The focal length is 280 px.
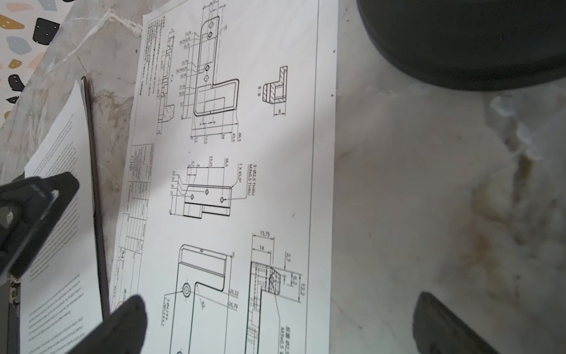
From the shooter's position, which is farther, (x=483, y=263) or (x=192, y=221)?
(x=192, y=221)

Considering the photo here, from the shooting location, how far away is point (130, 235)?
9.33 inches

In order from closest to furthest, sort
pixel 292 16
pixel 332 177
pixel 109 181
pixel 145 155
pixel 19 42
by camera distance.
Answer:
pixel 332 177 → pixel 292 16 → pixel 145 155 → pixel 109 181 → pixel 19 42

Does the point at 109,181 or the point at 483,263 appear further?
the point at 109,181

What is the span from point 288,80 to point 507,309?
5.22 inches

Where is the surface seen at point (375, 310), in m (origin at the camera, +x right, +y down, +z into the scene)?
(0.039, 0.052, 0.122)

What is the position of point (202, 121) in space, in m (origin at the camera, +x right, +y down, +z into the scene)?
(-0.059, -0.038, 0.198)

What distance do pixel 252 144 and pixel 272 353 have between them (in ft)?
0.345

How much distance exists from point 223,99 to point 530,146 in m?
0.161

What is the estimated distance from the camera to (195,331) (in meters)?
0.183

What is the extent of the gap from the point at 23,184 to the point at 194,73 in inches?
4.80

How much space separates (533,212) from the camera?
0.095 metres

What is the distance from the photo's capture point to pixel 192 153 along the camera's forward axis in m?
0.202

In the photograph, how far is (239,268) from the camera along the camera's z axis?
166 mm

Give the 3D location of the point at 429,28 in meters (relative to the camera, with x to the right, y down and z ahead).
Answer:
(0.056, -0.053, 0.101)

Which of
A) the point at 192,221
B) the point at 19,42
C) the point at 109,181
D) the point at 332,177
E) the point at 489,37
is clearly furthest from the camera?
the point at 19,42

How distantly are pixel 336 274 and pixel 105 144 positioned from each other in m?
0.268

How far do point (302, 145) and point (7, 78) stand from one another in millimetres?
684

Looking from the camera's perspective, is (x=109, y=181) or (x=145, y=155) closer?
(x=145, y=155)

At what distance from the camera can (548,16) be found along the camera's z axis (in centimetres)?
8.2

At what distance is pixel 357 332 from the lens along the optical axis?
12.6cm

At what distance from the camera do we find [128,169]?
25.1cm

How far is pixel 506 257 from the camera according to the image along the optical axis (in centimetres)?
9.9
